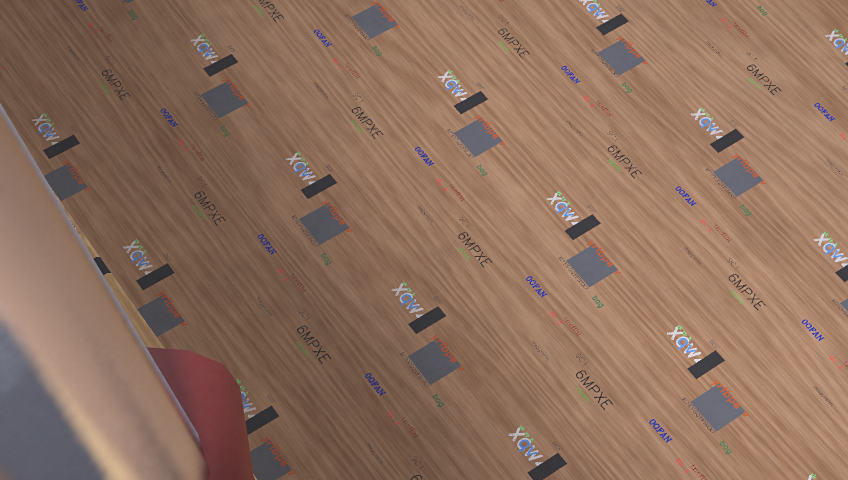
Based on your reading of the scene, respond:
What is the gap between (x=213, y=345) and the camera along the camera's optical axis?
1610 mm

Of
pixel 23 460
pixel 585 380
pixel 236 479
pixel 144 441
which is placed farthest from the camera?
pixel 585 380

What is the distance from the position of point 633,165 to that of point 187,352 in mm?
1075

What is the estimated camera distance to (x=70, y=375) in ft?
1.814

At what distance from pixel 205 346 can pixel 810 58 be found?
724 mm

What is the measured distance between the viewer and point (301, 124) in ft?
5.764

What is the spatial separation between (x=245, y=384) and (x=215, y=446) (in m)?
0.892

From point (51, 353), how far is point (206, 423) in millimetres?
173

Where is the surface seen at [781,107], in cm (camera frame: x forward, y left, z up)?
(178.1, -37.8, 14.0)

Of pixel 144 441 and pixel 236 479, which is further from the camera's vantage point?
pixel 236 479

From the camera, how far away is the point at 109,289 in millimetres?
587

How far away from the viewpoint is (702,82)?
1.798 m

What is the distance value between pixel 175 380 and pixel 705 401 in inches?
37.80

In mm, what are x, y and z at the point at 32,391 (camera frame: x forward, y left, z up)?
(544, 127, -49)

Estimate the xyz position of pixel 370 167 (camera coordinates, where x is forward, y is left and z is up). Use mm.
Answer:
(1728, 55, 74)

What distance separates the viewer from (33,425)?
0.558 metres

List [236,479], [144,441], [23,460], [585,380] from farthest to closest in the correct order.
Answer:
[585,380] → [236,479] → [144,441] → [23,460]

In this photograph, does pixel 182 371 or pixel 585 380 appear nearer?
pixel 182 371

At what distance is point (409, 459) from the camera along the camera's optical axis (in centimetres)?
154.9

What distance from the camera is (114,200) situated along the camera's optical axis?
170.0 cm

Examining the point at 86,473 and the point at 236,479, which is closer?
the point at 86,473

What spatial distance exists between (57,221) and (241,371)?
108.0 centimetres

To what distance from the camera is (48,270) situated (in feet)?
1.701
